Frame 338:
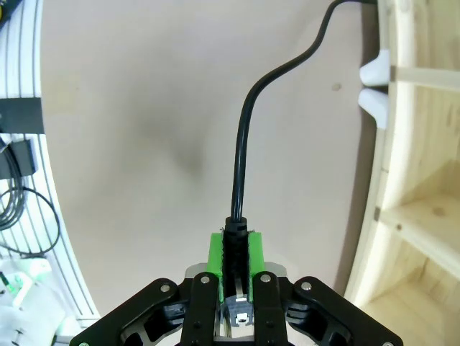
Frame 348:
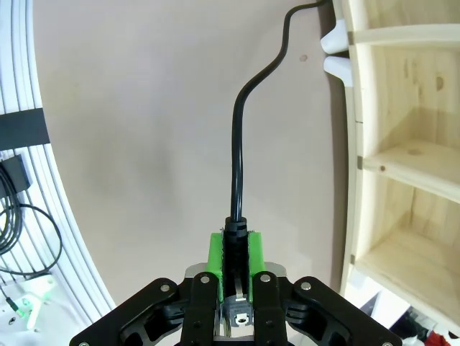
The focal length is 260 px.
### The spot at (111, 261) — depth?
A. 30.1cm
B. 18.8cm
A.

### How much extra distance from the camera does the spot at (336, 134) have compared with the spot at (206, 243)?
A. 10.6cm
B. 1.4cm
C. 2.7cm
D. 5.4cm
D.

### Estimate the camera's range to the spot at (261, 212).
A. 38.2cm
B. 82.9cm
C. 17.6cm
A.

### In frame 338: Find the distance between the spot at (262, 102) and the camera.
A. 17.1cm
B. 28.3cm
B.

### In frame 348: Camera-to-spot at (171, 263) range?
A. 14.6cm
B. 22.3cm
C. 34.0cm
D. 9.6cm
C.

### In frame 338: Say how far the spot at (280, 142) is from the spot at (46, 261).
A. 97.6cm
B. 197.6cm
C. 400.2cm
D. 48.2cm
D.

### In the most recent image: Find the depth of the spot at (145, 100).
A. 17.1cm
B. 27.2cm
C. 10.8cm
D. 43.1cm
B.

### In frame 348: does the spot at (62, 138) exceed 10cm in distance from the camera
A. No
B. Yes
B.

